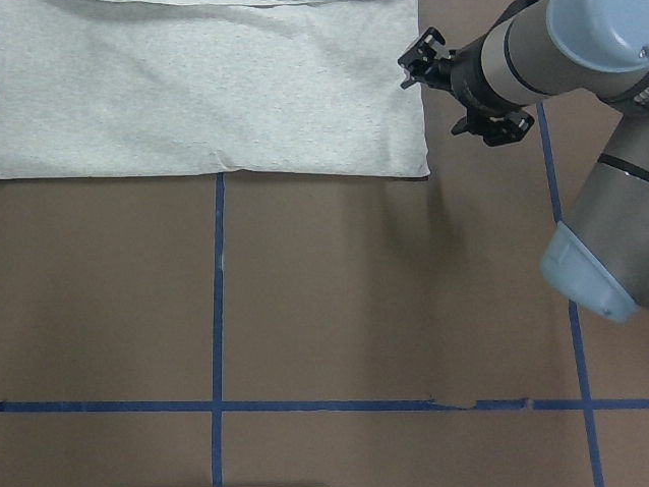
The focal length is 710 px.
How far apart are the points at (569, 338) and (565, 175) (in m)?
0.192
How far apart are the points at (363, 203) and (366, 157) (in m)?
0.054
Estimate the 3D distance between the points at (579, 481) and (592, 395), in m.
0.088
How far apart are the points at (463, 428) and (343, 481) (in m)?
0.140
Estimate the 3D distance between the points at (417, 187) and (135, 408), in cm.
40.7
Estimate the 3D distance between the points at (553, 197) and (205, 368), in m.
0.453
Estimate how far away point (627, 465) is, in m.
0.742
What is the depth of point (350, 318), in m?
0.790
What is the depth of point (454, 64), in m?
0.680
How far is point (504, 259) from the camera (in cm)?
81.9
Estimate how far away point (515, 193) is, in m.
0.848
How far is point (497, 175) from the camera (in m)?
0.855
